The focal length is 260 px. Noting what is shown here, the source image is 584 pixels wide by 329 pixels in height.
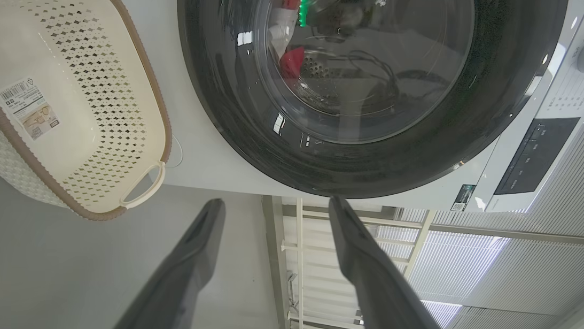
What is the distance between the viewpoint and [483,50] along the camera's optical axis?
32.7cm

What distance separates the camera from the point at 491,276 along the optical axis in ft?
5.06

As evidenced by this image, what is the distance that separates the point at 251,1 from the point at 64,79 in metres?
0.33

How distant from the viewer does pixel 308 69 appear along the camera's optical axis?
46.7cm

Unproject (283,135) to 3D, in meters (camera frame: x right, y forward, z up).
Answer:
(-0.014, 0.437, 0.049)

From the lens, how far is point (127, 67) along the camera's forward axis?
1.321 ft

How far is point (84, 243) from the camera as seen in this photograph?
1.534 ft

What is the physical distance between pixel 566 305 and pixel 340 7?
2.27 meters

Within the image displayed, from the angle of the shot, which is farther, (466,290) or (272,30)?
(466,290)

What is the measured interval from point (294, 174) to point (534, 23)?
37.2 cm

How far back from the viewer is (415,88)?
0.40m

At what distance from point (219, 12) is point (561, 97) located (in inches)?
19.82

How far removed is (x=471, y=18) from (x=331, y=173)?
0.29 meters

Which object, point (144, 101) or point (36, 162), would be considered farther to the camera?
point (144, 101)

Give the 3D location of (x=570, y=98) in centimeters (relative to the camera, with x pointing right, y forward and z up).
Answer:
(41.2, 37.0, 9.7)

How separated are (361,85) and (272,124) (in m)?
0.17

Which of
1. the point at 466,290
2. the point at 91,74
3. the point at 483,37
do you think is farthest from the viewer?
the point at 466,290

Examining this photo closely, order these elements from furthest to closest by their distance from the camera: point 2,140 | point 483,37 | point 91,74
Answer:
1. point 91,74
2. point 483,37
3. point 2,140

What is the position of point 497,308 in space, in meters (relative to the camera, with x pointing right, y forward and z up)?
(1.332, 1.678, -0.935)

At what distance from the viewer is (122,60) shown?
0.40 m

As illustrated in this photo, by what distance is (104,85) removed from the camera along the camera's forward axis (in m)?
0.42

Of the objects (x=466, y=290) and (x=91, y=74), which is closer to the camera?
(x=91, y=74)

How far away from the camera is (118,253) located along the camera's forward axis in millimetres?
553
